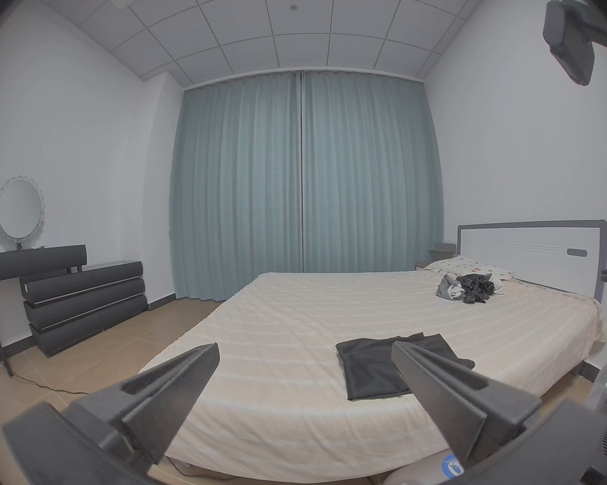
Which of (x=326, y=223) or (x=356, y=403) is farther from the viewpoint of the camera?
(x=326, y=223)

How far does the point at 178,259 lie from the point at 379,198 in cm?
247.2

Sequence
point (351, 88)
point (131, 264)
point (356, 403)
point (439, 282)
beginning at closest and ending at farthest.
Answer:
1. point (356, 403)
2. point (439, 282)
3. point (131, 264)
4. point (351, 88)

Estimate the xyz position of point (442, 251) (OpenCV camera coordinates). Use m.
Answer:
(1.571, 0.081, 1.829)

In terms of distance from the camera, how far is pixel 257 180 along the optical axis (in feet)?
6.587

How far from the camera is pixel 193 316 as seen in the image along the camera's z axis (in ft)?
5.303

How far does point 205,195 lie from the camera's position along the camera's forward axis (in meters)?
2.038

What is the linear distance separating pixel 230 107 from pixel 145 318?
102.12 inches

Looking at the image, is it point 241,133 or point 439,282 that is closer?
point 439,282

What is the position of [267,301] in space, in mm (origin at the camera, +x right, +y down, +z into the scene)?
(-182, 296, 911)

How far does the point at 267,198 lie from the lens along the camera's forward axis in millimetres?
2009

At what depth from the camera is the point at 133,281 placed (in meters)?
1.493

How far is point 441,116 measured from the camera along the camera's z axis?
1.733m

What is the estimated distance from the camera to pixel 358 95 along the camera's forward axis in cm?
194.9

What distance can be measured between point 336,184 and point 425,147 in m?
1.258

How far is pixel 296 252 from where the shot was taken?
2021mm

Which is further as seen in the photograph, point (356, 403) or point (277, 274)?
point (277, 274)

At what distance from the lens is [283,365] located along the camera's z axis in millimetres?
413

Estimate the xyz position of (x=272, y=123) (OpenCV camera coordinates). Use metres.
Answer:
(-0.352, -1.394, 1.988)

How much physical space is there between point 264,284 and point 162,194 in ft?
5.823

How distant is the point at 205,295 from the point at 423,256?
8.800 feet

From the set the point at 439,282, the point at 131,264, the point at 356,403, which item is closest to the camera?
the point at 356,403

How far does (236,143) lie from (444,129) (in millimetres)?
2481
